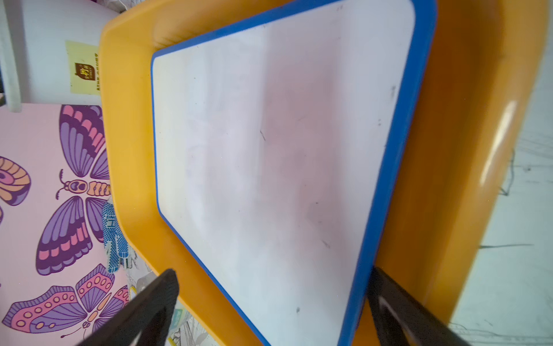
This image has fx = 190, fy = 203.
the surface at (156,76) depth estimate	0.24 meters
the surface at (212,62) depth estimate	0.15 meters
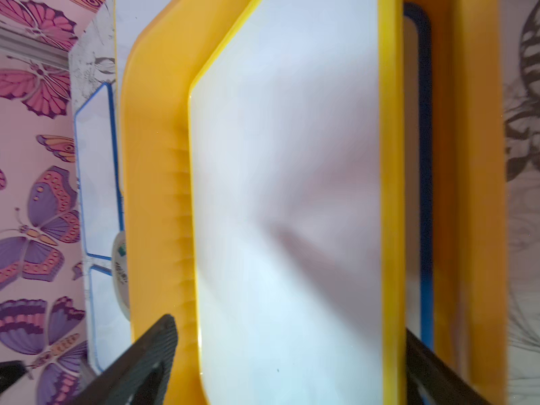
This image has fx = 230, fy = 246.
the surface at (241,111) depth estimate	0.16 meters
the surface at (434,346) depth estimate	0.11 meters
